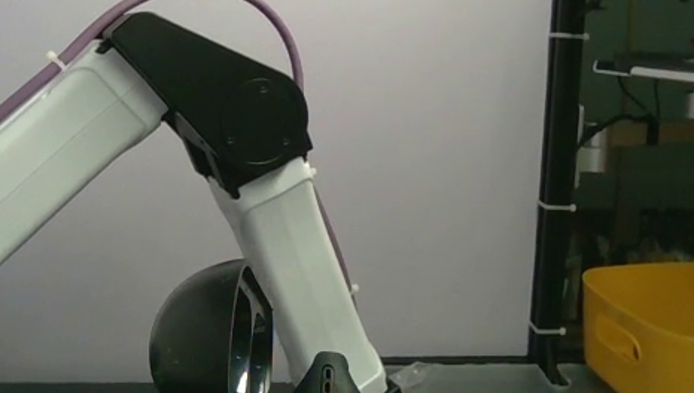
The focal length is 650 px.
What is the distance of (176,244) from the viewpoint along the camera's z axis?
79.5 centimetres

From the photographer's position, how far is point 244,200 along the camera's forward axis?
0.386 meters

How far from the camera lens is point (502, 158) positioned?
811 mm

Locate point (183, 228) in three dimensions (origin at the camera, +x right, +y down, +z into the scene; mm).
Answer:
(-200, 38, 791)

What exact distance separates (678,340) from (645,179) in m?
2.392

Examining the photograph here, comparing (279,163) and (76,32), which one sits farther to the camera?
(76,32)

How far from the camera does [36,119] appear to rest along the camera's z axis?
326 millimetres

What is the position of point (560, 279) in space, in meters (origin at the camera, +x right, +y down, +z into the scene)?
(0.266, 0.101, 0.832)

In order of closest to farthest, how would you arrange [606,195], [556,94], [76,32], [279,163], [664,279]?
1. [279,163]
2. [76,32]
3. [556,94]
4. [664,279]
5. [606,195]

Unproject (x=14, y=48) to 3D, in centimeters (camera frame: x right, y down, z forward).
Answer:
(-38.8, -17.2, 72.4)

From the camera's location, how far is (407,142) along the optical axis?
79.5 centimetres

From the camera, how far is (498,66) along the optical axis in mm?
782

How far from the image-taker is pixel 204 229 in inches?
31.23

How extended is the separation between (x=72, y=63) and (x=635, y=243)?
9.786 feet

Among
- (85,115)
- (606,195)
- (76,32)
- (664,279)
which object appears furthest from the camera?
(606,195)

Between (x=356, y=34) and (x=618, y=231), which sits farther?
(x=618, y=231)

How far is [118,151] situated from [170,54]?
0.062 m

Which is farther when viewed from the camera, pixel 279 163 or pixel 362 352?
pixel 362 352

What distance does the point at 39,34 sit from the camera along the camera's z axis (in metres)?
0.723

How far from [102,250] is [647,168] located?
2.603 m

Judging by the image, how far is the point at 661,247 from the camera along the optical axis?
297.1cm

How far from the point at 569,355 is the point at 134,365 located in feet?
1.827

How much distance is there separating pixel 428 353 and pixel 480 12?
1.431ft
